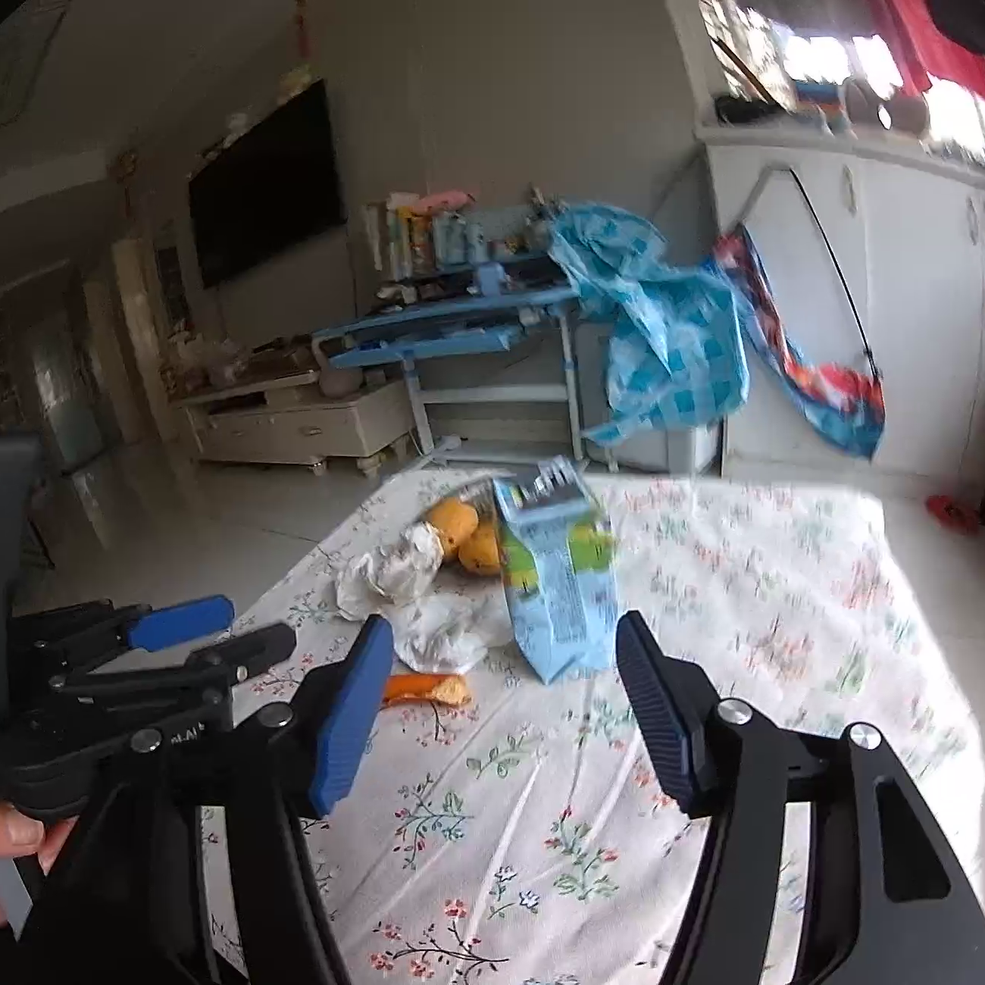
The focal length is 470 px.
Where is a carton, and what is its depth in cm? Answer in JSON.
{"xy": [558, 576], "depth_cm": 24.3}
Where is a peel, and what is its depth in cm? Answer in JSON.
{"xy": [426, 688], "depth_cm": 26.4}
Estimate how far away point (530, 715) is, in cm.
25.0
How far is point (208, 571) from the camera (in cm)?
132.4
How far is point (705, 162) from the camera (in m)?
0.888
